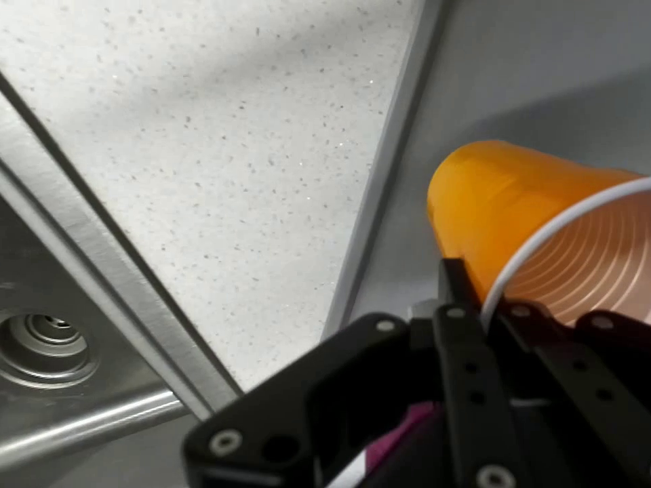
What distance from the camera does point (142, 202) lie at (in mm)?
319

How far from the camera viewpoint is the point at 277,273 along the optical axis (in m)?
0.36

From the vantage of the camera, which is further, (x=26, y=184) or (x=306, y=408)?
(x=26, y=184)

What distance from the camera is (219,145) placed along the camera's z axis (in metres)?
0.30

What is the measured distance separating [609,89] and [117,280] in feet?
1.12

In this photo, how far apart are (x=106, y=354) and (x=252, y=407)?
1.730 feet

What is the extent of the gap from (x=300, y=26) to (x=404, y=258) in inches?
6.67

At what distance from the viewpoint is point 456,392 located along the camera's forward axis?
0.09m

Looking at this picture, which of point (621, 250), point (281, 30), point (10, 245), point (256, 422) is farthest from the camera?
point (10, 245)

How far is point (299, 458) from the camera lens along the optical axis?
0.273 feet

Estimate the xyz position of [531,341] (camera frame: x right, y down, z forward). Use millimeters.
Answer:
(47, 22, 109)

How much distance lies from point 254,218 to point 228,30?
11.6cm

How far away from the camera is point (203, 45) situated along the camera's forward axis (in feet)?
0.89

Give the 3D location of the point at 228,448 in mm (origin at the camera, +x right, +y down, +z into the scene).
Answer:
(-16, 35, 86)

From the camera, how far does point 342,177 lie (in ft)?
1.05

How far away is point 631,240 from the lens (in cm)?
18.1

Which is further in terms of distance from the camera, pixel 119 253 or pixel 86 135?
pixel 119 253

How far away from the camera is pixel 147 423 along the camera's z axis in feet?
1.89

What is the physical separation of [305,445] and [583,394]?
1.97 inches

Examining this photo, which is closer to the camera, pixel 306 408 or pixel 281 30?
pixel 306 408

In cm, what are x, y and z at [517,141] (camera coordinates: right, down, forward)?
(12.5, -6.6, 31.0)

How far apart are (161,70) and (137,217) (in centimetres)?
9.6

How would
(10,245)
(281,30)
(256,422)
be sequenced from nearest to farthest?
(256,422), (281,30), (10,245)
